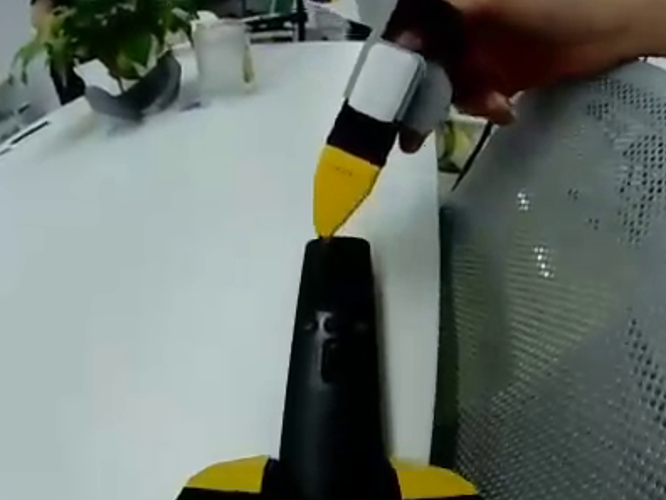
> Is it the case that the white table at <81, 320> lies farther from the camera than the surface at <461, 96>?
yep
> Is it the case that the potted plant at <123, 17> lies farther from the camera than the black remote control at <333, 354>?
yep
> Is it the case that the surface at <113, 239> lies farther from the camera than the surface at <138, 81>?
nope
